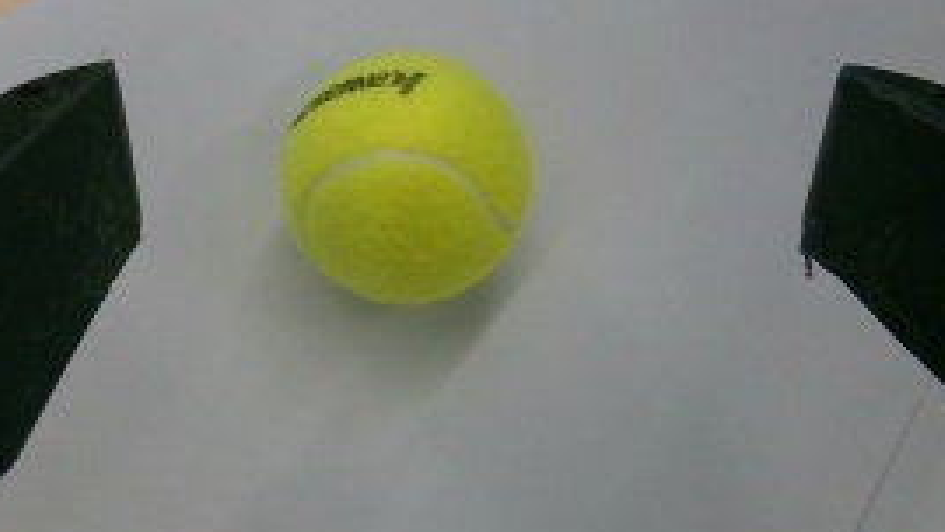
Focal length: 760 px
- the tennis ball width: 6 cm
- the tennis ball distance from viewpoint: 17 cm
